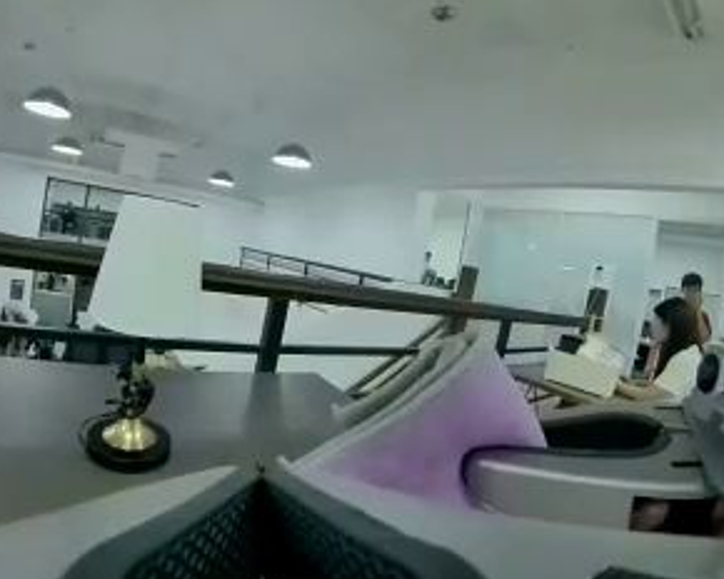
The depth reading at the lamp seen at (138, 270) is 40 centimeters.
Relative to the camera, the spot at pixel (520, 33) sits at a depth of 328 centimeters.
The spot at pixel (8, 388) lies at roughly 48 centimeters from the camera.
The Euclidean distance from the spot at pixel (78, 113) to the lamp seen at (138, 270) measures 621 centimeters.
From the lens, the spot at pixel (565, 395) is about 165 centimeters away.
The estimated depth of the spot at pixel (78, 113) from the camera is 434 centimeters.
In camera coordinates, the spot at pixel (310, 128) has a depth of 540 centimeters.
